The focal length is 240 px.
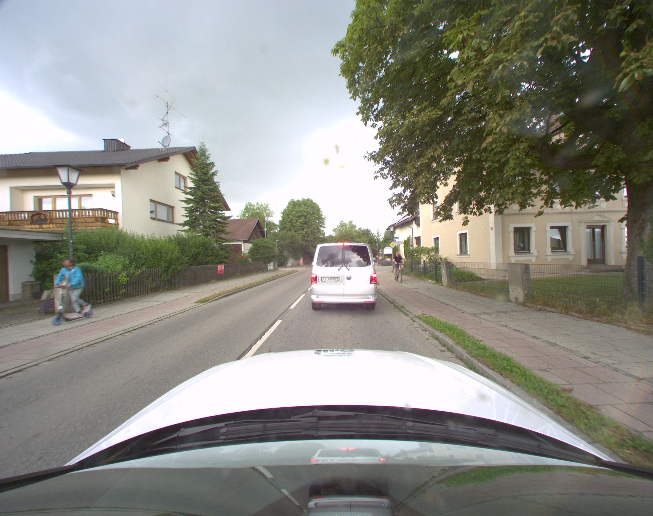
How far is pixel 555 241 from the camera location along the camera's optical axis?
13460 millimetres

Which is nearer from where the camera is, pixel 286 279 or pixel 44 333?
pixel 44 333

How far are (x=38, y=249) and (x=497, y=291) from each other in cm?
1852

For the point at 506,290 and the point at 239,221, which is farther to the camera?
the point at 239,221

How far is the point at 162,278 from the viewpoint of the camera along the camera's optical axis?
10.8 metres

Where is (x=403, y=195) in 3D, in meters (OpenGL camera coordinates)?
(2.28, 1.90, -7.68)

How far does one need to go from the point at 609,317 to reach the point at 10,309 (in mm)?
16800

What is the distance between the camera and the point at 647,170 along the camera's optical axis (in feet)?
16.1

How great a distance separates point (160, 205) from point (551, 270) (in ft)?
81.5

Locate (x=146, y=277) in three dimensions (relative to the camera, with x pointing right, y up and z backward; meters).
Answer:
(-7.53, -0.85, -9.97)

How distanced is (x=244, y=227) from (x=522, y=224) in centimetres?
3953

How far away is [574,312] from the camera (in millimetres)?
5180

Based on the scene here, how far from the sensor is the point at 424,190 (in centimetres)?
585

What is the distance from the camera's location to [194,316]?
6618 millimetres

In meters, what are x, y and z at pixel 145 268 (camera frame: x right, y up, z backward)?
(-8.04, -0.53, -10.57)

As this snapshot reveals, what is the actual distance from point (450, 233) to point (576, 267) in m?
6.66

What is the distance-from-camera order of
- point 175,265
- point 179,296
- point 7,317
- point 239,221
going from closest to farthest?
point 7,317, point 179,296, point 175,265, point 239,221

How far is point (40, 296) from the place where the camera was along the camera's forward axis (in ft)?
34.3

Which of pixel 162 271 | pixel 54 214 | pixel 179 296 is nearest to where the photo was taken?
pixel 179 296

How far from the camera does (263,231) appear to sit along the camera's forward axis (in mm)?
48430

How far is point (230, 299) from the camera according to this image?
9.57m

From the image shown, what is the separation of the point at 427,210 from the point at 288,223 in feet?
113

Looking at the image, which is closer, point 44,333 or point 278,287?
point 44,333
